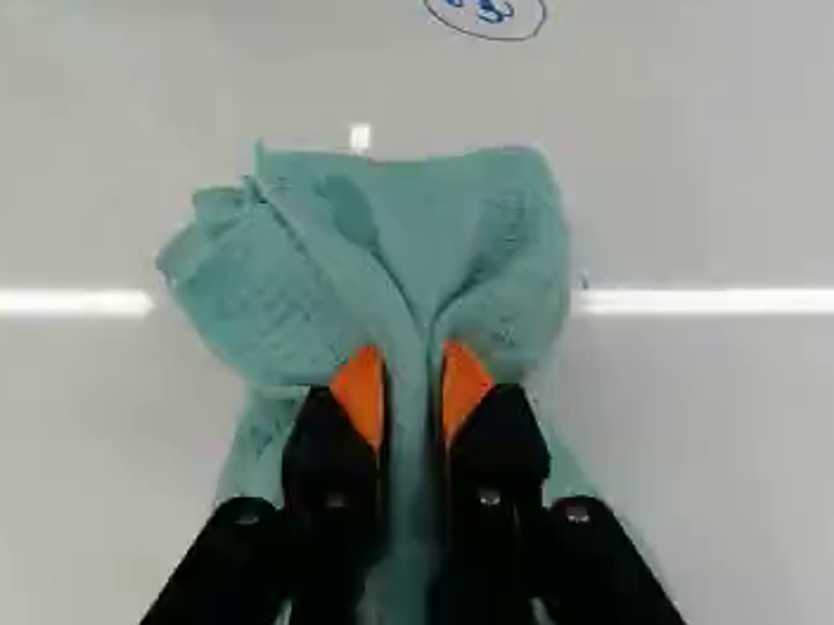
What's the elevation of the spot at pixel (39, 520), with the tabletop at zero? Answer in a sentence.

Measured up from the tabletop, the spot at pixel (39, 520) is at 0.0 cm.

